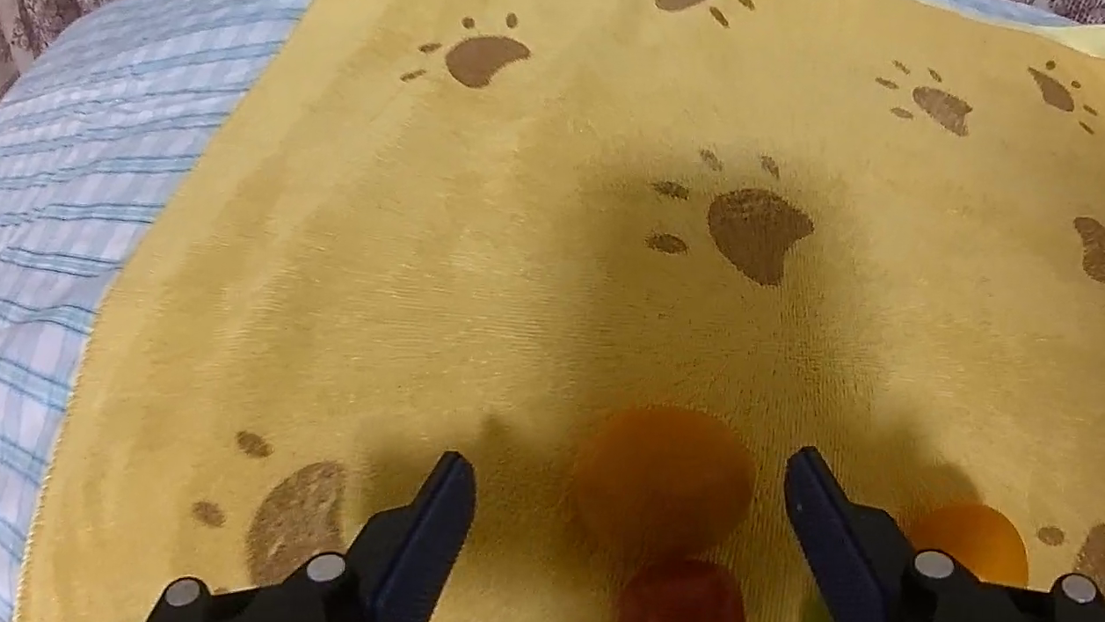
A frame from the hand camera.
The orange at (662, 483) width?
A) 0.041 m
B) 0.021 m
A

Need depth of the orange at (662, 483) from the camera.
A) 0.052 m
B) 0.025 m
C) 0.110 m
C

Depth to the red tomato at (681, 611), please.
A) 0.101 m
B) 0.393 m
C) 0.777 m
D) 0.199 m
A

